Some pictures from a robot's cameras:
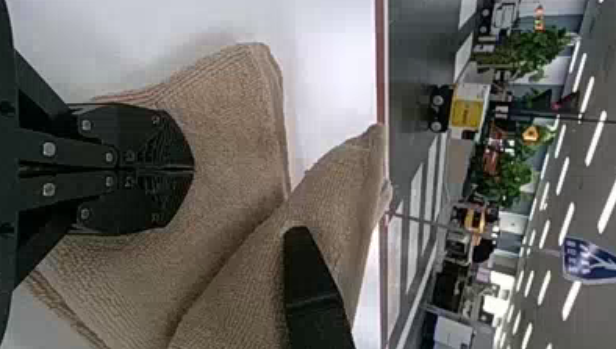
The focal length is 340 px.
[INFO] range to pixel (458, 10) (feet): 15.3
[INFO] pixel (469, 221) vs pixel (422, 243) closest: pixel (422, 243)
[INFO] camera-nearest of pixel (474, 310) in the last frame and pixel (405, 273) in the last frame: pixel (405, 273) in the last frame
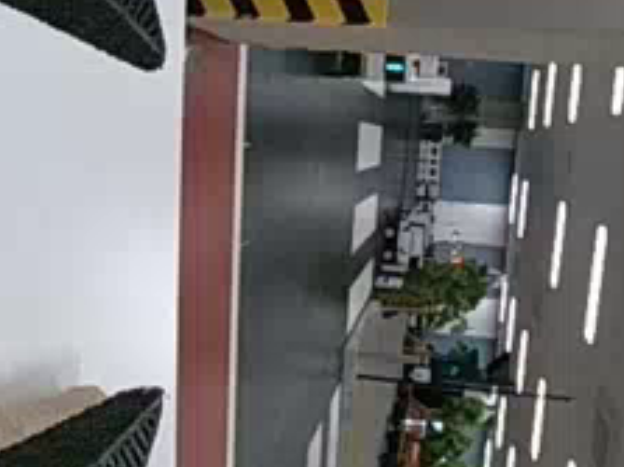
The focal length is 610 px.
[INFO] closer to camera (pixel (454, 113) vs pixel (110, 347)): pixel (110, 347)
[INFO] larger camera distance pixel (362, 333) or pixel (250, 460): pixel (362, 333)
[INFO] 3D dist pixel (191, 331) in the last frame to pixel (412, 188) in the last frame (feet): 27.3
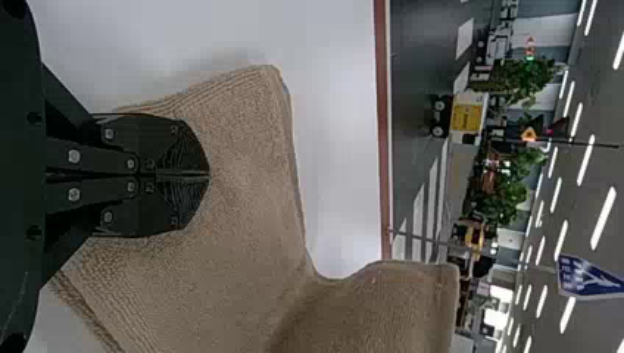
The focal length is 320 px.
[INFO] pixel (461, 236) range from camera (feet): 25.5
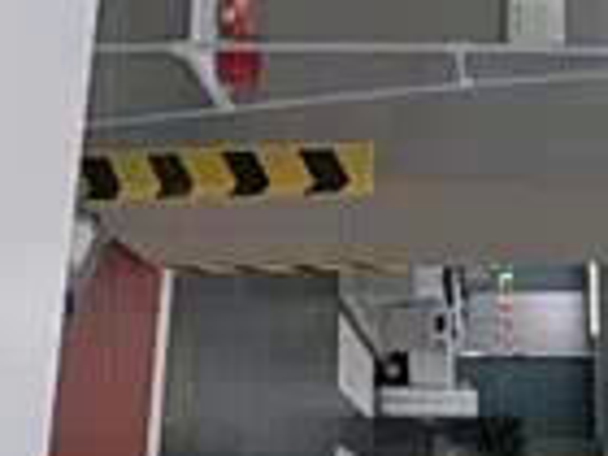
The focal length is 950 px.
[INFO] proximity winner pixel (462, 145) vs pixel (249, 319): pixel (462, 145)
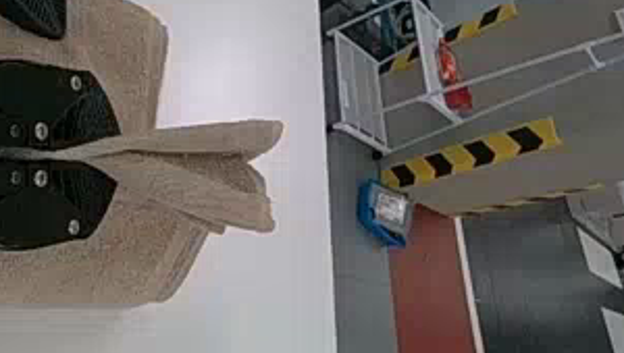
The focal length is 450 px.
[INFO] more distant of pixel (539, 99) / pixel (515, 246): pixel (515, 246)
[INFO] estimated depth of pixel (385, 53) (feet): 8.3
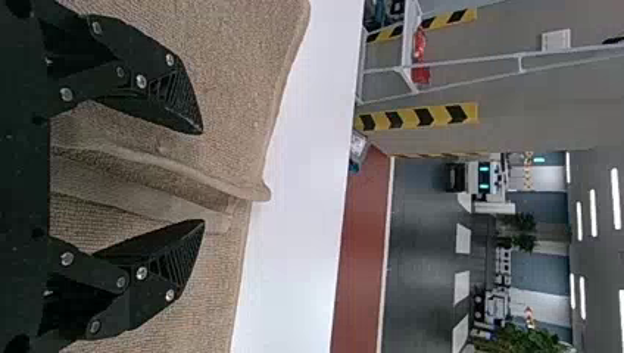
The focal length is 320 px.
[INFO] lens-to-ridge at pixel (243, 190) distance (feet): 0.8
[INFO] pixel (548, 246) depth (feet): 39.4
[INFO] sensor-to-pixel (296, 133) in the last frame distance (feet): 1.1
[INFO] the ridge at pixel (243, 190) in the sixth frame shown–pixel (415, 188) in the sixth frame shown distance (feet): 12.0
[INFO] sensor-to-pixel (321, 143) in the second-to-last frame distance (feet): 1.7
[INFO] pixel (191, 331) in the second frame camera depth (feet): 9.3
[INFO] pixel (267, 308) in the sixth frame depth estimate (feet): 1.0
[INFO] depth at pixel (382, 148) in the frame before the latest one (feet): 7.4
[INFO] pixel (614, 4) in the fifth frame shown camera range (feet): 6.0
